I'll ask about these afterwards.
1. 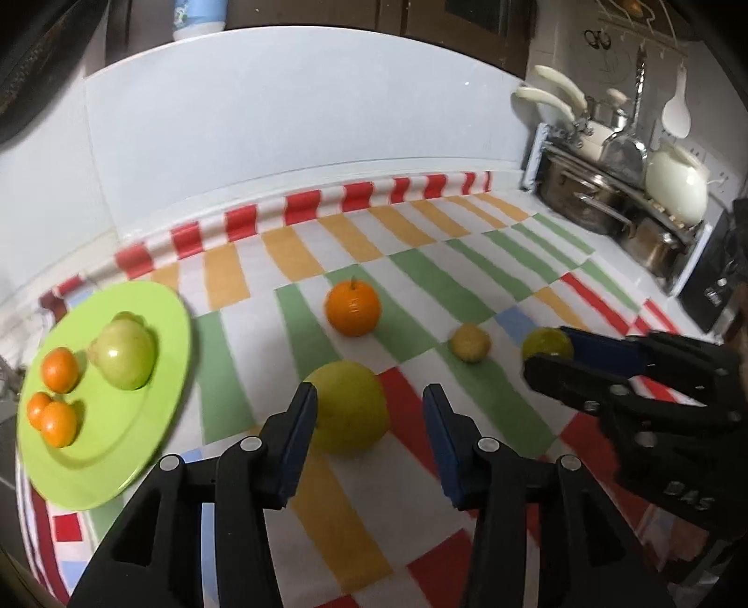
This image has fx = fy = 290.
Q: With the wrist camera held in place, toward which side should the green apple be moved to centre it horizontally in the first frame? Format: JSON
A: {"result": "right"}
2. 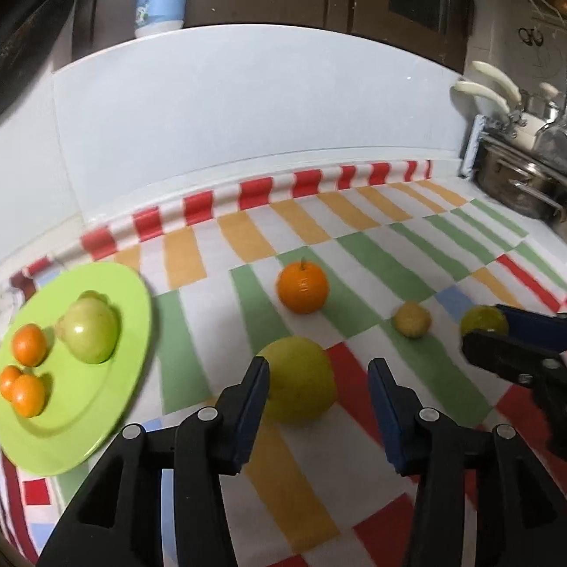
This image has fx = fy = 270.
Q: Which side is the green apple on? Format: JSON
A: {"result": "left"}
